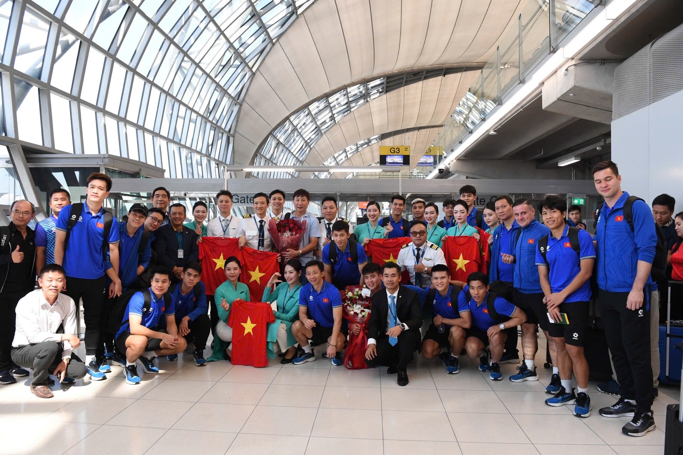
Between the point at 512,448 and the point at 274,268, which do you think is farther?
the point at 274,268

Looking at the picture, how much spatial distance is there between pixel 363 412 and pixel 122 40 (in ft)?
46.6

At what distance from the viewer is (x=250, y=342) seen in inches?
220

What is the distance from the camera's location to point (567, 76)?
8.45 m

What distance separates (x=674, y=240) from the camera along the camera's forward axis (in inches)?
210

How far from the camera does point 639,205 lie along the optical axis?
3.74 meters

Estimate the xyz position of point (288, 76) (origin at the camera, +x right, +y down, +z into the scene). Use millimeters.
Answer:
(-3158, -9026, 25922)

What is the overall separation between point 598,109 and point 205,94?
17291mm

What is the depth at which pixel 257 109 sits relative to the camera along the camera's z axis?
2628 cm

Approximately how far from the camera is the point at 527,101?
37.3 feet

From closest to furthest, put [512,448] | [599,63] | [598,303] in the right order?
[512,448], [598,303], [599,63]

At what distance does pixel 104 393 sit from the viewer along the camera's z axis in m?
4.57

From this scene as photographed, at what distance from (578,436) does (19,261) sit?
5815 mm

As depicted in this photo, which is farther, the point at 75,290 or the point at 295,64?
the point at 295,64

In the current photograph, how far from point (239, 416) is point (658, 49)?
735 centimetres

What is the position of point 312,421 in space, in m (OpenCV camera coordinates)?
(-0.26, 1.75, 3.91)

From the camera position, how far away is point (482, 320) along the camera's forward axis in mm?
5223

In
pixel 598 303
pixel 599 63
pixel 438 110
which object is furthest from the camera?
pixel 438 110

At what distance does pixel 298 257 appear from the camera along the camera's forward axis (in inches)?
257

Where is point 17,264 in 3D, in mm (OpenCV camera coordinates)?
(-3583, 407, 4797)

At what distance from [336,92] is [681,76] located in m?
27.3

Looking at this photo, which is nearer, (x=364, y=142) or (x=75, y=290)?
(x=75, y=290)

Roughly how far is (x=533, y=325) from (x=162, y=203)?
507 centimetres
